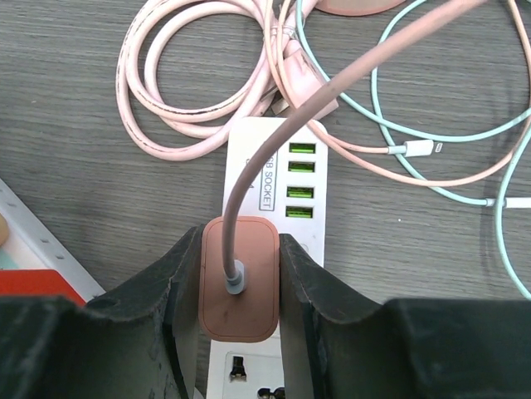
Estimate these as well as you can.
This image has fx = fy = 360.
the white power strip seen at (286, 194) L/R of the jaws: right
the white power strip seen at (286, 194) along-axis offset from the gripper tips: 2.9 cm
